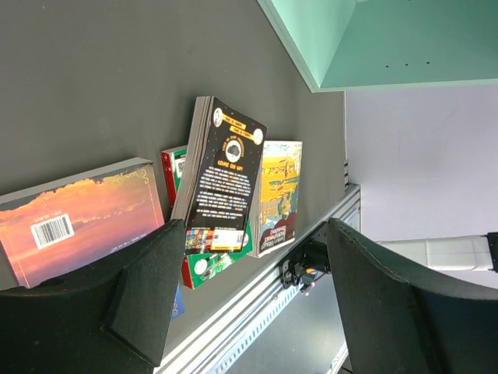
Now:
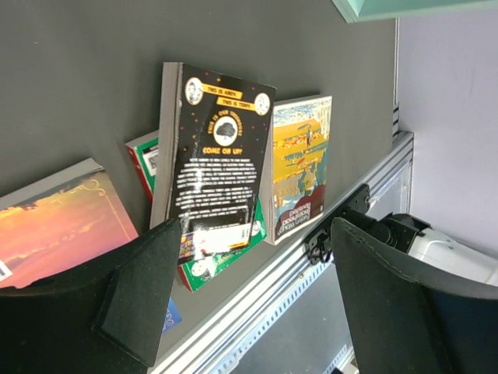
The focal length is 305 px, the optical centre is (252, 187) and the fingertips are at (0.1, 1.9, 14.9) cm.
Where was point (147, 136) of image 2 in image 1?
[177, 148]
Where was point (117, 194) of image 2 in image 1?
[155, 184]
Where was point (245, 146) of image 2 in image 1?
[245, 165]
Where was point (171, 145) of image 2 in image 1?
[199, 152]
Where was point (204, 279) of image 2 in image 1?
[203, 278]
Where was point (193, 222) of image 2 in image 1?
[205, 219]
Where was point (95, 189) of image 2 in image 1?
[142, 177]
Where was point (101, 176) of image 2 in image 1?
[149, 168]
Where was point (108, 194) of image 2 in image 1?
[150, 183]
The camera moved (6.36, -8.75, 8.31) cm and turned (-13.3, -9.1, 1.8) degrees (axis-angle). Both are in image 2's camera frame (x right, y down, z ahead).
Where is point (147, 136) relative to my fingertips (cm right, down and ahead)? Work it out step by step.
Match in image 1: (177, 148)
Lens distortion: small
With the camera's turn undone = (177, 148) rotated by (13.3, 9.1, -1.8) degrees = (222, 76)
Disparity in x = 222 - 147 = 75 px
Pixels from centre = 222 - 252 = -30 px
Depth = (focal length × move right - pixels from centre × move ahead) / disparity = (305 × 6.36 - (-30) × 8.31) / 75 = (1939.8 - (-249.3)) / 75 = 2189.1 / 75 = 29.2 cm
Right of the camera = (x - centre x) × depth / focal length = (147 - 252) × 29.2 / 305 = -10.1 cm
Down from the camera = (y - centre y) × depth / focal length = (136 - 187) × 29.2 / 305 = -4.9 cm
Offset = (right, down, depth) - fingertips = (-10.1, -4.9, 29.2) - (0.1, 1.9, 14.9) = (-10.2, -6.8, 14.3) cm
Between the fingers? no
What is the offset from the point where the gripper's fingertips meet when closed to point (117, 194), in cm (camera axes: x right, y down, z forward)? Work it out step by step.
Match in image 1: (155, 184)
Lens distortion: small
With the camera's turn undone = (155, 184) rotated by (13.3, 9.1, -1.8) degrees = (203, 115)
Disparity in x = 203 - 117 = 86 px
Pixels from centre = 203 - 252 = -49 px
Depth = (focal length × move right - pixels from centre × move ahead) / disparity = (305 × 6.36 - (-49) × 8.31) / 86 = (1939.8 - (-407.19)) / 86 = 2346.99 / 86 = 27.3 cm
Right of the camera ≈ -12.3 cm
Down from the camera ≈ 0.6 cm
Offset = (right, down, depth) - fingertips = (-12.3, 0.6, 27.3) - (0.1, 1.9, 14.9) = (-12.4, -1.3, 12.4) cm
Between the fingers? no
